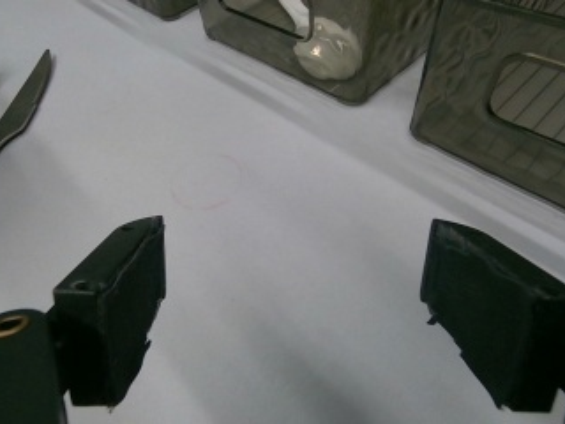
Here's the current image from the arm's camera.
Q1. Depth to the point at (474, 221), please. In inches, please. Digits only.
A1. 7.0

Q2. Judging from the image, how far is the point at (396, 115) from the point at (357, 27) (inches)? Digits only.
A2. 2.1

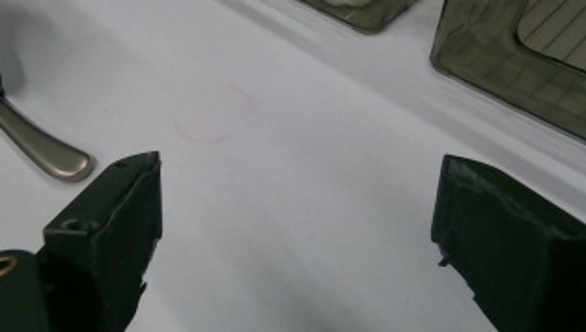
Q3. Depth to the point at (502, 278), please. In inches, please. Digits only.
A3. 3.1

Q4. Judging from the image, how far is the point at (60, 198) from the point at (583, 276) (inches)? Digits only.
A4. 7.5

